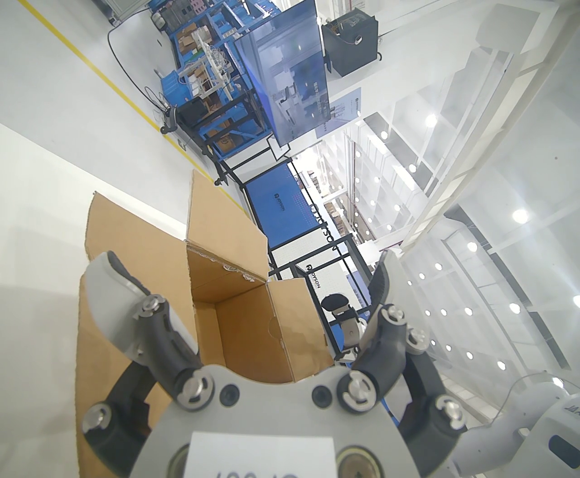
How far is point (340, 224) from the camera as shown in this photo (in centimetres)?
677.6

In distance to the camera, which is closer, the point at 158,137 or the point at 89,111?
the point at 89,111

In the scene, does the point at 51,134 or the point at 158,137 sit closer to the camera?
the point at 51,134

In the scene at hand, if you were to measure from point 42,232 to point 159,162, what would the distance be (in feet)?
6.088

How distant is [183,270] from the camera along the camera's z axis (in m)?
0.258

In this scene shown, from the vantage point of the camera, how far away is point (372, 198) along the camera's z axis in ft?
22.152

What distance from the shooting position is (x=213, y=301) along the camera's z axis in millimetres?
536

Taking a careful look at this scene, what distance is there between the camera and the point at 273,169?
3858mm

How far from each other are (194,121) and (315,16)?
62.46 inches

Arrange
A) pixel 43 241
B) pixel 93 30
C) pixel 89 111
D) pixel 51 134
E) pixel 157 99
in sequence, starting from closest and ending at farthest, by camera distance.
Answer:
pixel 43 241 → pixel 51 134 → pixel 89 111 → pixel 93 30 → pixel 157 99

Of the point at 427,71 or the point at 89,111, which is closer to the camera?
the point at 89,111

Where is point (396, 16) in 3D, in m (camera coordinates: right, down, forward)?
(1.689, -3.224, 2.791)

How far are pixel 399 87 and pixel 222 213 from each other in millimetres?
4380

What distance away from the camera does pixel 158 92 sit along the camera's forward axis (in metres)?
2.486

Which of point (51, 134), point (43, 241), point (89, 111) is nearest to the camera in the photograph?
point (43, 241)

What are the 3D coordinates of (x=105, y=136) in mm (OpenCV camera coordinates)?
(-1128, -700, 1355)

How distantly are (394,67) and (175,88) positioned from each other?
10.127 ft

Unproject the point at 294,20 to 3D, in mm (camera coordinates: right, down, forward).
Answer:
(150, -1982, 1809)

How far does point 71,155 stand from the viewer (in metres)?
1.061

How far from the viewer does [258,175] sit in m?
3.929

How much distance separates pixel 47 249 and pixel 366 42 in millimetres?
3973

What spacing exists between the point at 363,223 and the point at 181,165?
598.7 centimetres

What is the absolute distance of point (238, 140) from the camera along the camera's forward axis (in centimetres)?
319.1
